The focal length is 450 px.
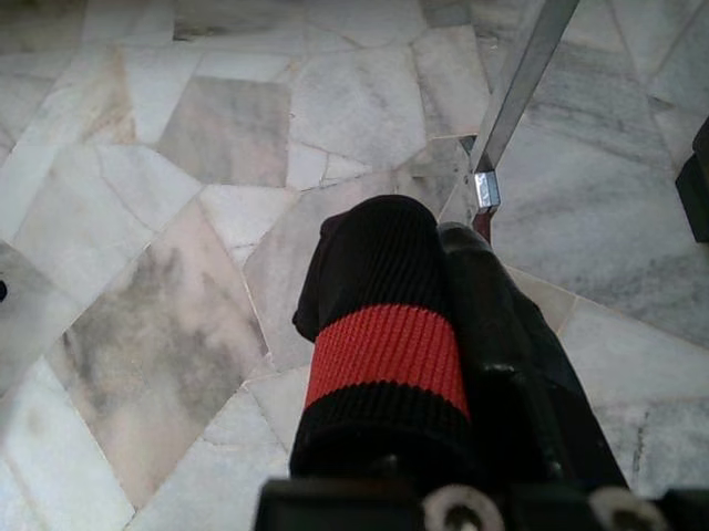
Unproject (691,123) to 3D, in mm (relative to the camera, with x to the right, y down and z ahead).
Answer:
(616, -249, 815)

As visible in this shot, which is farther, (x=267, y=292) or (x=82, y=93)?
(x=82, y=93)

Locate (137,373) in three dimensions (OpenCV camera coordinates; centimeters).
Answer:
(-35.9, 18.9, 73.2)

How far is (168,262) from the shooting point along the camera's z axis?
31.58 inches

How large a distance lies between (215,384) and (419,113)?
614 millimetres

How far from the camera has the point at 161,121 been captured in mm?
918

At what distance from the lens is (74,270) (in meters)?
0.817

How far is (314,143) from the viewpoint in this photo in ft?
2.829

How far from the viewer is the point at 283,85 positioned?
918 mm

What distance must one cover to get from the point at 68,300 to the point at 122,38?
2.033ft

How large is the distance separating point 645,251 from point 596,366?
21.9cm

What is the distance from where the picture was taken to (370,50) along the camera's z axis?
0.929 metres

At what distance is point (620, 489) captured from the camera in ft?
0.221

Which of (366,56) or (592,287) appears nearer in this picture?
(592,287)

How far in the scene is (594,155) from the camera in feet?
2.656

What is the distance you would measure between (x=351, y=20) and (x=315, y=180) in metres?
0.402

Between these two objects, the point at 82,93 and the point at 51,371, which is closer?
the point at 51,371
